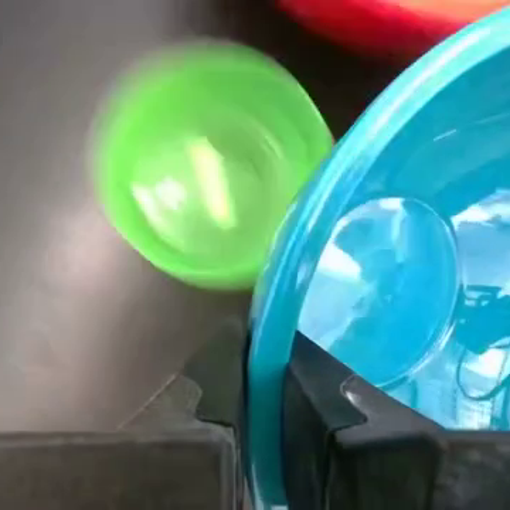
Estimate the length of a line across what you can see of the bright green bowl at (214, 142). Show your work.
Physical span: about 12.7 cm
Edge pixels: (144, 256), (260, 55)
Apparent span = sqrt((260 - 144)^2 + (256 - 55)^2) = 232 px
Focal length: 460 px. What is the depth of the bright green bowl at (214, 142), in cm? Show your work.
Depth = focal length * physical span / apparent span = 460 * 12.7 / 232 = 25.2 cm
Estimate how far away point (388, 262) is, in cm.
13.9
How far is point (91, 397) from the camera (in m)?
0.263
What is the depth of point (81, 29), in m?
0.279
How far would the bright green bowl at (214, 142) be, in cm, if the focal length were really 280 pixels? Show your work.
Depth = focal length * physical span / apparent span = 280 * 12.7 / 232 = 15.3 cm
